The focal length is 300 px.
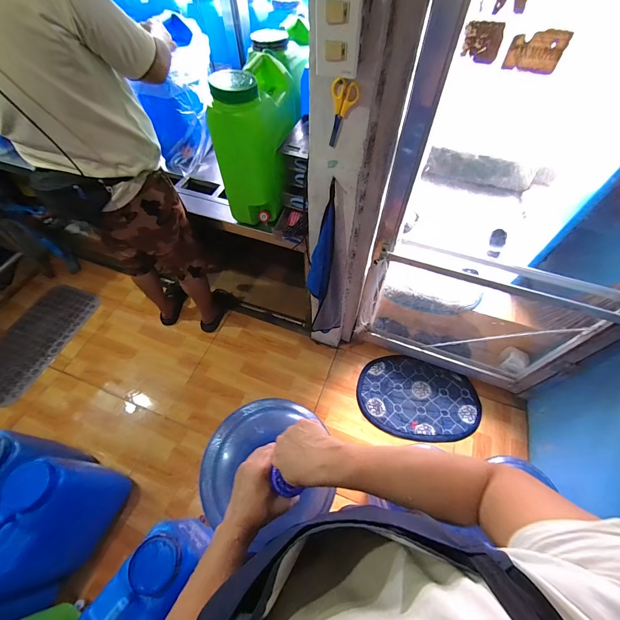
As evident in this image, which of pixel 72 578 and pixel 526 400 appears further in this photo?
pixel 526 400

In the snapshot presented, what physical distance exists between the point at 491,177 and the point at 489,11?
75.35 inches

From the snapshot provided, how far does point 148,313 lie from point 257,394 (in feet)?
2.43

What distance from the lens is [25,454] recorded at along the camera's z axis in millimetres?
898

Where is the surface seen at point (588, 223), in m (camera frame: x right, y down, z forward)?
(0.987, -0.307, 1.076)

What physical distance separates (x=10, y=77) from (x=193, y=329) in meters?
1.07

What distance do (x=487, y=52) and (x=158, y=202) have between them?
913 millimetres

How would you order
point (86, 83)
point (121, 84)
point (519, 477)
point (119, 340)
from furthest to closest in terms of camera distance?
point (119, 340), point (121, 84), point (86, 83), point (519, 477)

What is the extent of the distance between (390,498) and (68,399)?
1.54 metres

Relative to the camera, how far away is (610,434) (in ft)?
3.17

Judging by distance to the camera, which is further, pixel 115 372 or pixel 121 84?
pixel 115 372

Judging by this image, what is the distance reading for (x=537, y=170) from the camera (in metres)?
2.06

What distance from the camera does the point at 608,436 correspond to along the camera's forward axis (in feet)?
3.18

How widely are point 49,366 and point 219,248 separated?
0.97 metres

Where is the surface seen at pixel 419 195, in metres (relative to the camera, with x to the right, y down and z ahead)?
(0.834, -0.872, 2.306)

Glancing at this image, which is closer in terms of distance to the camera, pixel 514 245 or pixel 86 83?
pixel 86 83

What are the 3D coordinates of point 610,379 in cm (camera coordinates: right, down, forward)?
(94.8, 22.1, 95.9)

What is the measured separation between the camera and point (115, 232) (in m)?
0.99

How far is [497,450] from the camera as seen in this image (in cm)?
124.0

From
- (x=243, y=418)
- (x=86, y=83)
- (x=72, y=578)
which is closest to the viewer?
(x=243, y=418)

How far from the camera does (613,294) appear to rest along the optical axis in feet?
2.80

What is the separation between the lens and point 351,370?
1.43 meters

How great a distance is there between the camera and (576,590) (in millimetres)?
177
